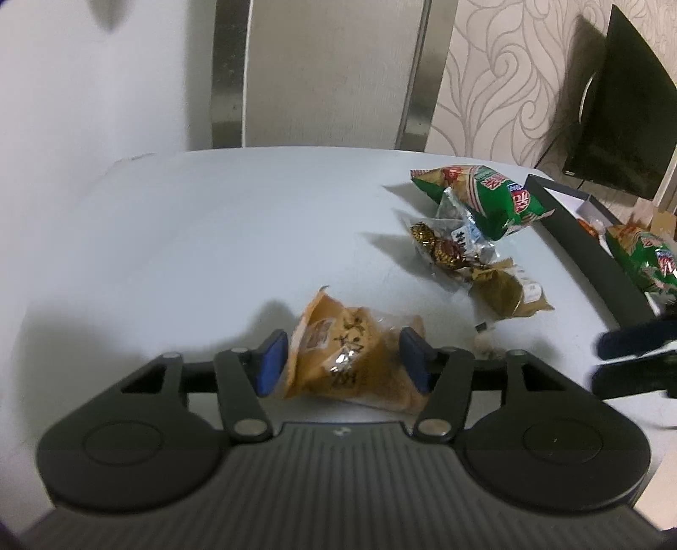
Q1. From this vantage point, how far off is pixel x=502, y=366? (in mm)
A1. 86 millimeters

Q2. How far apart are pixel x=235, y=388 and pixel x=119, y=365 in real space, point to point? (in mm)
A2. 122 millimeters

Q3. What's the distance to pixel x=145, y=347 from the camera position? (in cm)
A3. 15.6 centimeters

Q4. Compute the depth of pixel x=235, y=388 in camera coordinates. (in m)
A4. 0.076 meters

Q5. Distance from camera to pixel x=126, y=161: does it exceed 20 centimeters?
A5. Yes

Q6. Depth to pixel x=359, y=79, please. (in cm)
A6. 44.2 centimeters

